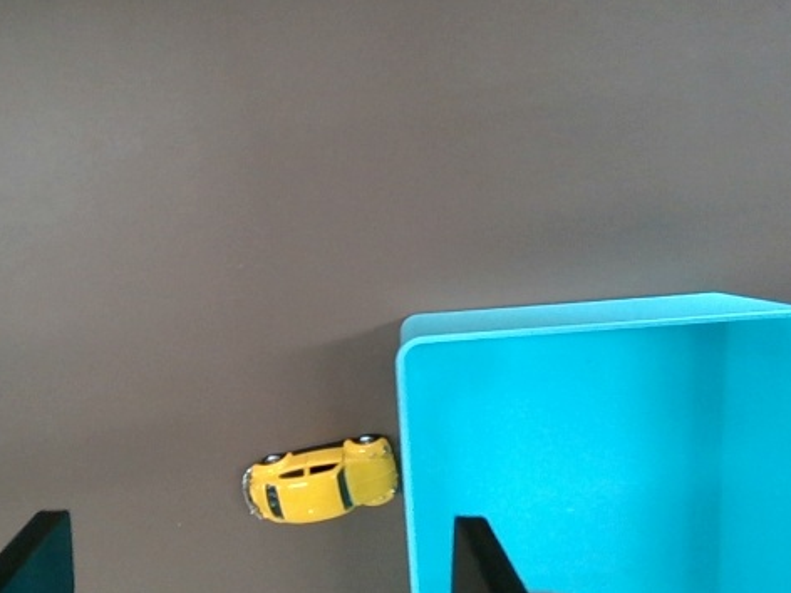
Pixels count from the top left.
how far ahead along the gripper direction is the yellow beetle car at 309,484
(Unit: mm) 265 millimetres more.
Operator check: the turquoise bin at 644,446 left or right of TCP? Hmm, right.
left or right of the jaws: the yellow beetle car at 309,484 Right, I think.
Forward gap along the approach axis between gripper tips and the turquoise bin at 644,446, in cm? Close to 27.2 centimetres.
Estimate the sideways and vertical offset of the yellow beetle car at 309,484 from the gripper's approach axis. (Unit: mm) Go 12 millimetres right and 101 millimetres down.
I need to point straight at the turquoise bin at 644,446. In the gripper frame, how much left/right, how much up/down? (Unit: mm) Move the gripper 244 millimetres right and 78 millimetres down.
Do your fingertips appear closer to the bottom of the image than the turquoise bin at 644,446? Yes.
